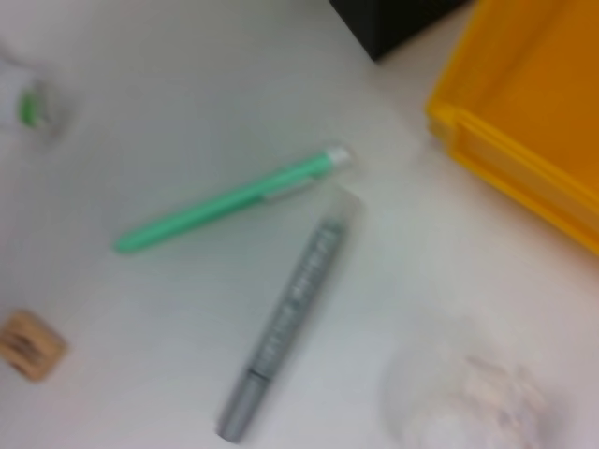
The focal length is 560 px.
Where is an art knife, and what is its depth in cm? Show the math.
Position in the image: (234, 198)
Edges: (117, 251), (348, 154)
Span in pixels = sqrt((348 - 117)^2 + (251 - 154)^2) = 251 px
True span: about 13.0 cm
Distance = focal length * true span / span in pixels = 560 * 13.0 / 251 = 29.0 cm
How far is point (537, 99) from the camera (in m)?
0.288
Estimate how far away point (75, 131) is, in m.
0.313
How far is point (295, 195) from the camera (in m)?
0.292
